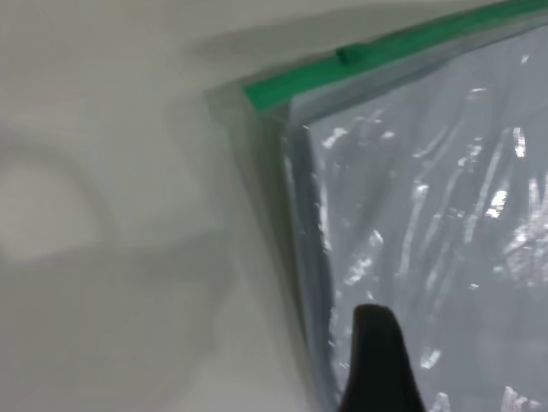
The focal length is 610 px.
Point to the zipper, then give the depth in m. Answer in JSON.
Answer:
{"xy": [424, 46], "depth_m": 0.278}

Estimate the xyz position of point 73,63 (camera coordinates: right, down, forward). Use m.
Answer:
(-0.067, -0.048, 0.208)

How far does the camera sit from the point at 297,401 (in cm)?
25.6

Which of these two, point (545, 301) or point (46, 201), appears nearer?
point (46, 201)

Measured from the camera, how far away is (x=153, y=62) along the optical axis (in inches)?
8.80

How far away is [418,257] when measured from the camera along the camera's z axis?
282 millimetres

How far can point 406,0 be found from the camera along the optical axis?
0.946ft

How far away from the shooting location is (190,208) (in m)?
0.231

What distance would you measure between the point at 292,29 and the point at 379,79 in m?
0.043

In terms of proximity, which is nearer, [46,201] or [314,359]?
[46,201]

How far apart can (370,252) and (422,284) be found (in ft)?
0.121

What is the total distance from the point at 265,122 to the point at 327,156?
29 mm

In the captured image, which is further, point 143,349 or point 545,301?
point 545,301

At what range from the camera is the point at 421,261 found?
0.929 ft

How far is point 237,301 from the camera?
0.241 metres

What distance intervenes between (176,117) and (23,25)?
5.8 cm

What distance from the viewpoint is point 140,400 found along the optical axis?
0.717 feet

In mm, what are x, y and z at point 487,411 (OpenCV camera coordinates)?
(110, 106, 318)
